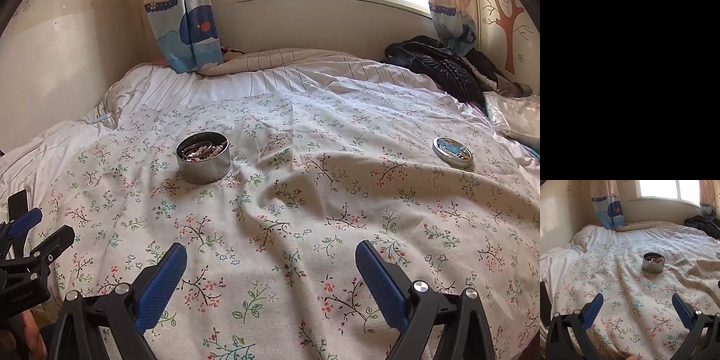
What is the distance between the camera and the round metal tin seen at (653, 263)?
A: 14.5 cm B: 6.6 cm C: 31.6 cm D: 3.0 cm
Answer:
C
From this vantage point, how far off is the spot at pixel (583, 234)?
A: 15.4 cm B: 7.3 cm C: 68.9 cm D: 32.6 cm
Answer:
C
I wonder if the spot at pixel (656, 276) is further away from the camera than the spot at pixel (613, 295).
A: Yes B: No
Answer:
A
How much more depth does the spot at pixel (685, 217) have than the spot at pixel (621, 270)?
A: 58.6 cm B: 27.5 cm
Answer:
A
